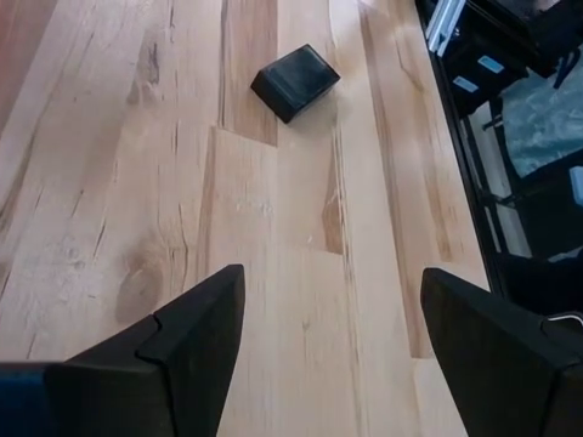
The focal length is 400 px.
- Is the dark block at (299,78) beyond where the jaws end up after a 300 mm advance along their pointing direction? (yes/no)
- no
